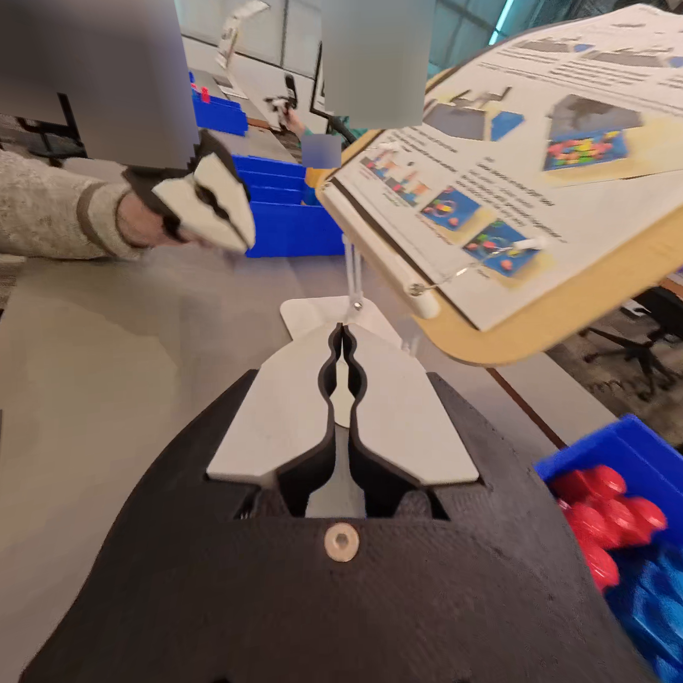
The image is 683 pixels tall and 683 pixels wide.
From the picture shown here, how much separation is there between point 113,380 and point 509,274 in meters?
0.367

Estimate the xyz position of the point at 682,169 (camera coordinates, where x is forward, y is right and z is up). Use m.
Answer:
(0.181, 0.215, 0.109)

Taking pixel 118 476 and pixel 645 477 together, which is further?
pixel 645 477

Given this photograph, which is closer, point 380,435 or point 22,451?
point 380,435

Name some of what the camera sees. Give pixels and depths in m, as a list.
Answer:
- tilted instruction board [517, 325]: 0.191 m
- bench [129, 332]: 0.330 m

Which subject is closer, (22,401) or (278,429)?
(278,429)

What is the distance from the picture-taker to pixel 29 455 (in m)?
0.225

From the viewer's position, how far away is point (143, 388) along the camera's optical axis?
0.287 metres

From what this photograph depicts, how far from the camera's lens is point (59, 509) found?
0.208m

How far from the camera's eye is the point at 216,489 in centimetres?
6.2

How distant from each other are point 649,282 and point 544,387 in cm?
34.7

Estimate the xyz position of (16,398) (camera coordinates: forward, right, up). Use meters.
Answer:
(0.251, -0.284, -0.050)

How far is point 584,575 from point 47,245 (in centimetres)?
52.8

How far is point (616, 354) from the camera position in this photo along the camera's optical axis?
2.110 m

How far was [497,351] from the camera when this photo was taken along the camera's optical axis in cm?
19.0

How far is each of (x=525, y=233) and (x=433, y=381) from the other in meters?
0.185

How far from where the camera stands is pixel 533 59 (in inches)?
11.33

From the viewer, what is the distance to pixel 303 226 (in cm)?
49.8
